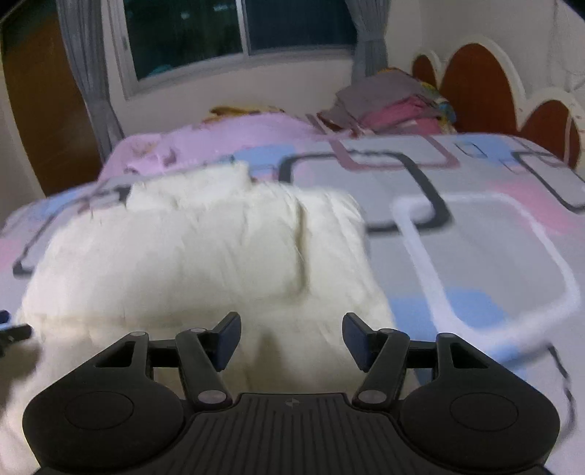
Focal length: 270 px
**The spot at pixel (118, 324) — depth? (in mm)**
220 millimeters.

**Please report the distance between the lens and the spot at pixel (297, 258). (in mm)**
238 millimeters.

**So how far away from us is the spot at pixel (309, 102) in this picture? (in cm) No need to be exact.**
169 centimeters.

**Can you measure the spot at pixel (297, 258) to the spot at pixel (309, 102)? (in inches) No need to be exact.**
70 inches.

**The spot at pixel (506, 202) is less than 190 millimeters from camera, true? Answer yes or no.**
No.

